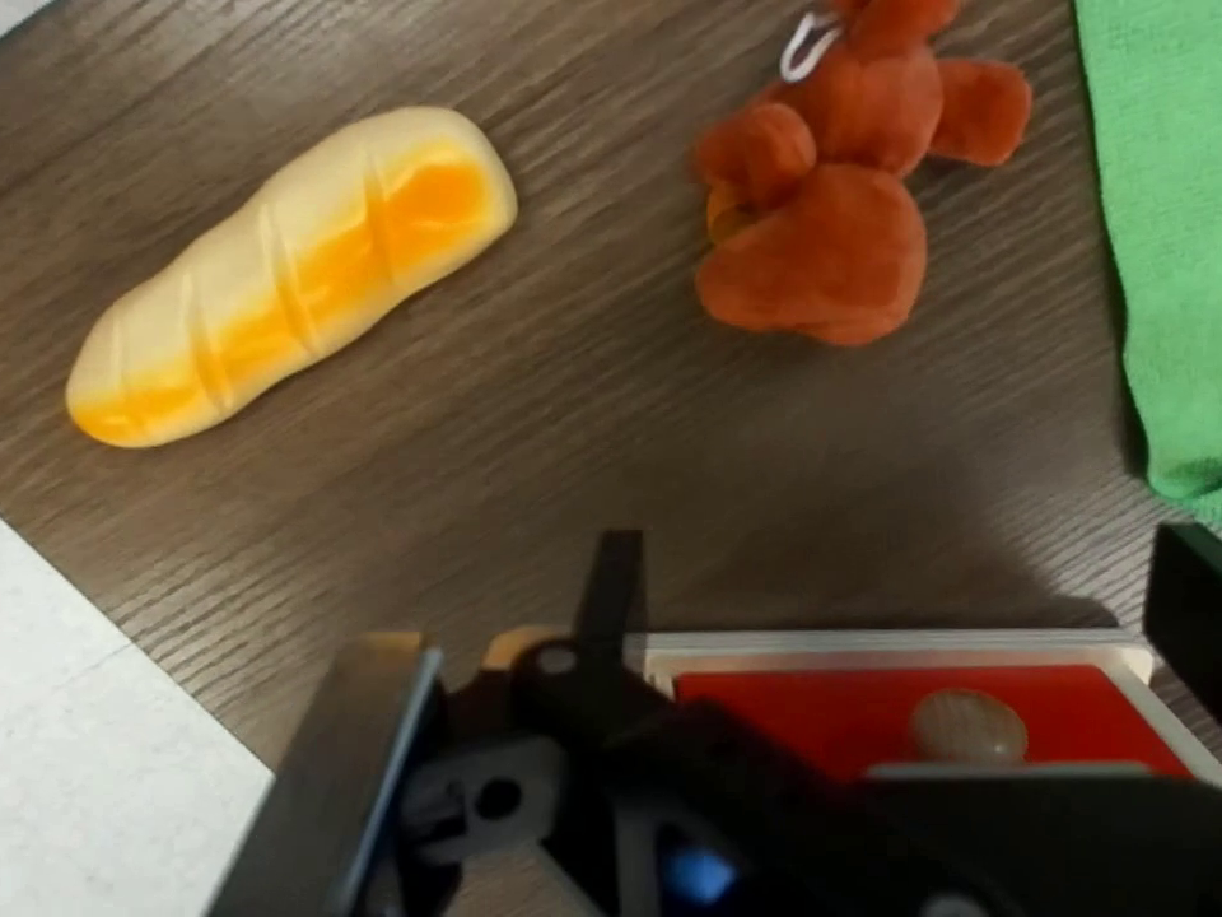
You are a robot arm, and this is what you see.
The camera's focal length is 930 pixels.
Operator: Sweeping a ruler's edge bottom-to-top across the picture, which object does it meet first, the knob or the orange plush toy?
Robot: The knob.
Operator: Splitting the image down the middle, would the right piece hold less or more of the knob than the left piece?
Robot: More.
Operator: Cropping away the half of the image with the knob, which half would be kept, right or left?
Robot: Left.
